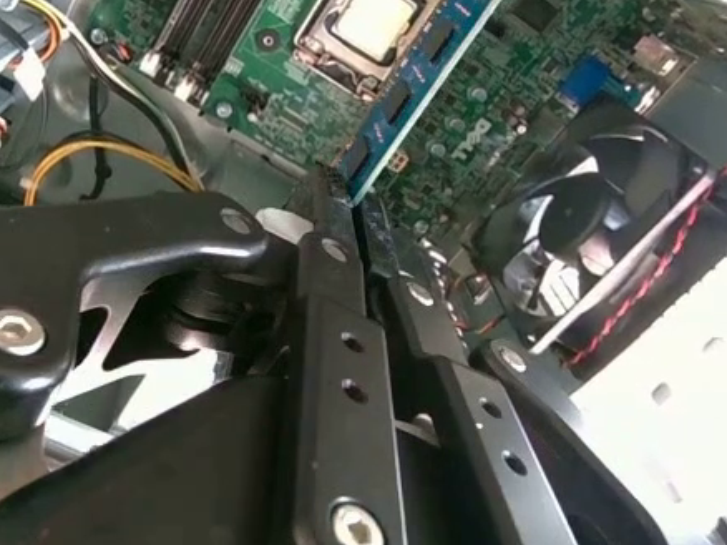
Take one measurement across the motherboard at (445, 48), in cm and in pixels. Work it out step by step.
Physical span ≈ 28.0 cm
Edges: (112, 48), (721, 48)
Span in pixels = 721 − 112 = 609 px
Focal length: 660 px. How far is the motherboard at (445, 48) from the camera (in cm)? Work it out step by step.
Distance = focal length × physical span ÷ span in pixels = 660 × 28.0 ÷ 609 = 30.3 cm
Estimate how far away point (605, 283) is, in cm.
23.6
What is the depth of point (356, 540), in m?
0.065
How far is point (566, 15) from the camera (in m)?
0.325
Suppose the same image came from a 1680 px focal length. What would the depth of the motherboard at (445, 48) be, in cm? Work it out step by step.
Distance = focal length × physical span ÷ span in pixels = 1680 × 28.0 ÷ 609 = 77.2 cm
